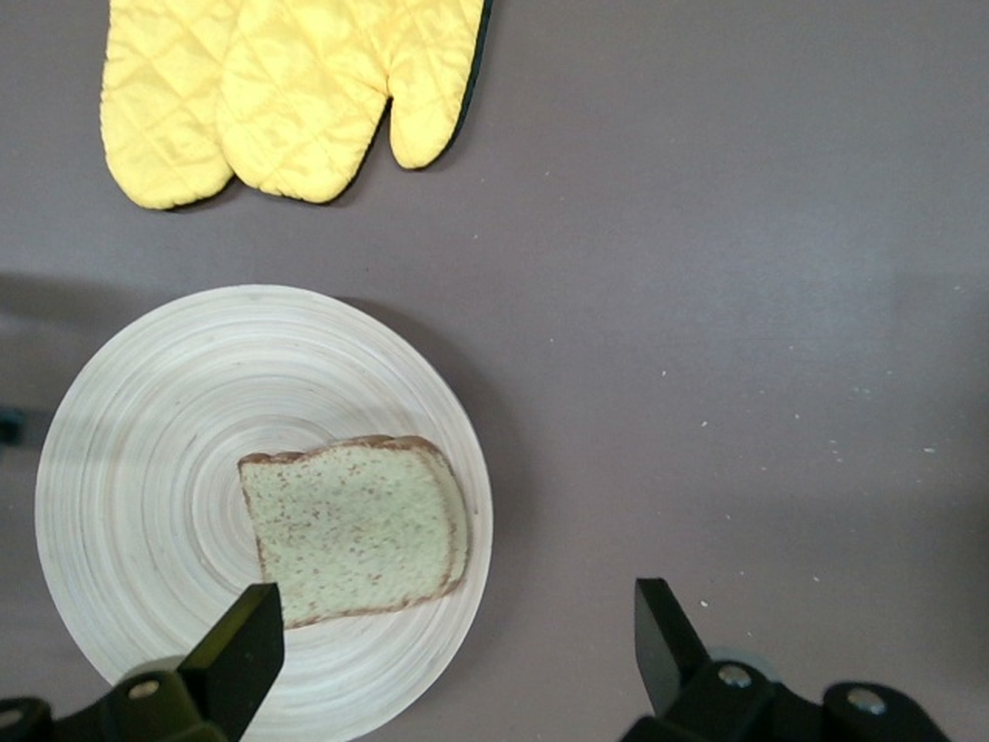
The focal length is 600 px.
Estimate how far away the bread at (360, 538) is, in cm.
39.0
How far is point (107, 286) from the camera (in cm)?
40.4
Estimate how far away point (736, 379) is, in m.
0.375
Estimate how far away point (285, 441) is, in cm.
39.5
